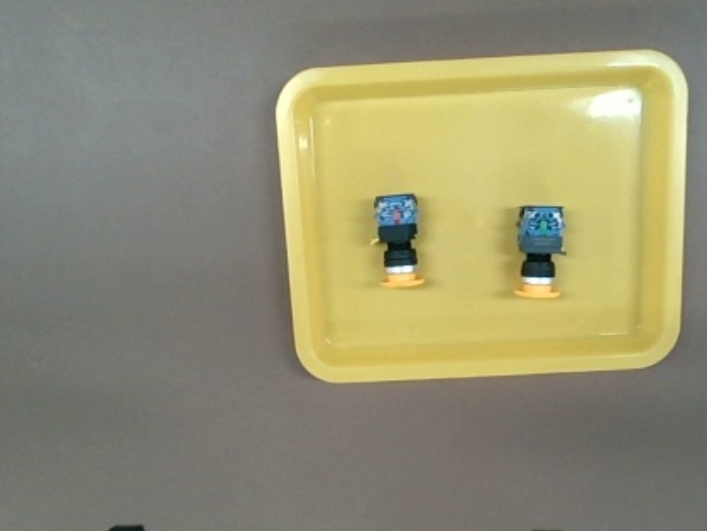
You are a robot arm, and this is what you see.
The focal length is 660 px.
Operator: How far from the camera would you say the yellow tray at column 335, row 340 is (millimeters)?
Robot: 596 mm
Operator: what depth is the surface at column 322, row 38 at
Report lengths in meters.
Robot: 0.559 m
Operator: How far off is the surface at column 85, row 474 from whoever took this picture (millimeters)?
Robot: 626 mm
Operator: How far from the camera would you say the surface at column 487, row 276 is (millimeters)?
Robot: 578 mm
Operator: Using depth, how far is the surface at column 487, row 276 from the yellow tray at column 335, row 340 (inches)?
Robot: 5.9 in
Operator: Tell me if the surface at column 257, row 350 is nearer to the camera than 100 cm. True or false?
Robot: true
